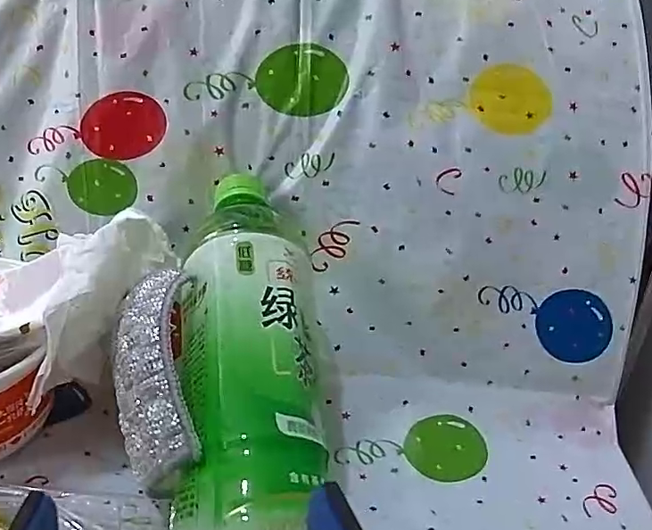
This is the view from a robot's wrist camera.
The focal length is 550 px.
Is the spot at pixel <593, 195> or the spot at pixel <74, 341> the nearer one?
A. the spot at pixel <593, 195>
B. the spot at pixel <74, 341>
B
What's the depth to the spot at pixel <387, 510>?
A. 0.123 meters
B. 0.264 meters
B
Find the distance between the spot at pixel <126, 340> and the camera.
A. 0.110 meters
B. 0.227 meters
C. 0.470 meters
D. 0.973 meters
B
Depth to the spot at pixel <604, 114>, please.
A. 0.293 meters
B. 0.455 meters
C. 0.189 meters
A
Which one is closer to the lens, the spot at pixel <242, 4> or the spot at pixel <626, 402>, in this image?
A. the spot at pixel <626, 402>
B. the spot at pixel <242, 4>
B
